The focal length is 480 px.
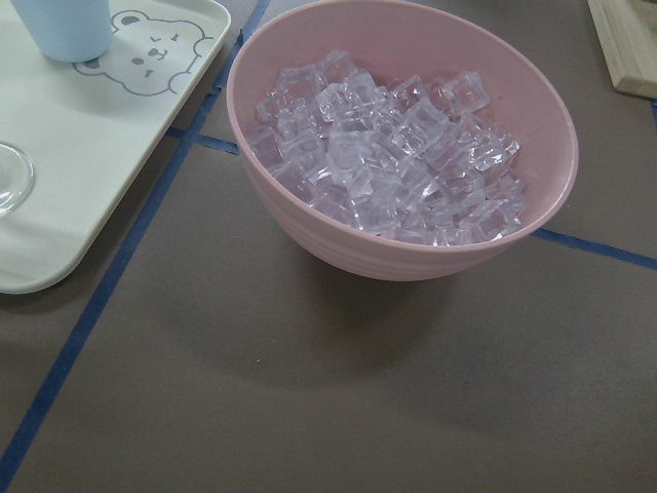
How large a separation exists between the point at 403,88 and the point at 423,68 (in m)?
0.033

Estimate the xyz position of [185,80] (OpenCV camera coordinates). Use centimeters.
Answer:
(-11.8, -13.8, 39.2)

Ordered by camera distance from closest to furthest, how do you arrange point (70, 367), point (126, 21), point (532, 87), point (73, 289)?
point (70, 367) → point (73, 289) → point (532, 87) → point (126, 21)

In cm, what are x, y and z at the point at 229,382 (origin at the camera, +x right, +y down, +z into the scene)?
(-5.6, 7.5, 27.0)

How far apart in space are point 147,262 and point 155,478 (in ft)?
0.415

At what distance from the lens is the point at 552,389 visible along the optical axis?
0.971 feet

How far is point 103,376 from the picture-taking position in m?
0.263

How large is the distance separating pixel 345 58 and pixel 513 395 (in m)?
0.243

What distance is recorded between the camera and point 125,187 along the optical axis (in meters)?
0.315

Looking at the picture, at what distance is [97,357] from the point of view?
26.7 centimetres

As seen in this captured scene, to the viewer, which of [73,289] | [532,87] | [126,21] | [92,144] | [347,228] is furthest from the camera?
[126,21]

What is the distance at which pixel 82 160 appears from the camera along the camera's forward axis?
0.335 meters

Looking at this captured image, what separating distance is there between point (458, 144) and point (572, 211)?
0.426 ft

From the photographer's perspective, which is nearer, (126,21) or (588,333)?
(588,333)

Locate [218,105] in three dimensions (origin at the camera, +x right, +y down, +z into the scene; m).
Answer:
(-0.089, -0.115, 0.383)

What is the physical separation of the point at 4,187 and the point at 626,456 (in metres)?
0.423

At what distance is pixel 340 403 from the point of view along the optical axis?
0.897 ft

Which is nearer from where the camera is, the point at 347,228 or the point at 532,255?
the point at 347,228

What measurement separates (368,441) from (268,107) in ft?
0.673

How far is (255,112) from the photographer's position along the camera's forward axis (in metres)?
0.287

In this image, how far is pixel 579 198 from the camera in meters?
0.385

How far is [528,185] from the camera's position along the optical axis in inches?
11.66

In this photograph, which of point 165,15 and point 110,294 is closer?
point 110,294
